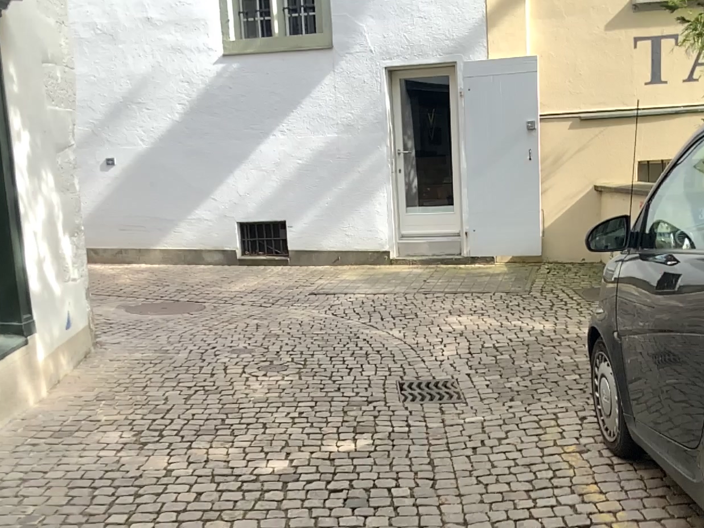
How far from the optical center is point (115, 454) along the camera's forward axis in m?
4.50

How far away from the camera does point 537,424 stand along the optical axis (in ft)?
15.7

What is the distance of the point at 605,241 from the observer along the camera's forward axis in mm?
3532

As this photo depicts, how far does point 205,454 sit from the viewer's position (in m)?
4.48

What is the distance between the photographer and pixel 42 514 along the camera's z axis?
3710mm

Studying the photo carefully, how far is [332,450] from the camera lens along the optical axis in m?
4.51

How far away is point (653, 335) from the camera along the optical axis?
10.5 feet

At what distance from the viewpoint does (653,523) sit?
336 centimetres

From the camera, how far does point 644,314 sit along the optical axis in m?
3.22
